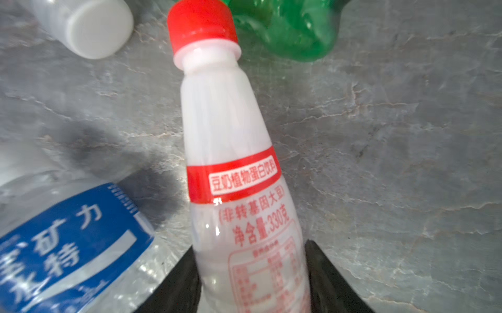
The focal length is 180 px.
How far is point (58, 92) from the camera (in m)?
0.13
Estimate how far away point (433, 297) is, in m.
0.15
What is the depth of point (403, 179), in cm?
13.8
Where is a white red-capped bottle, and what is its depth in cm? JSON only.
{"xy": [246, 230], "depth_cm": 6.4}
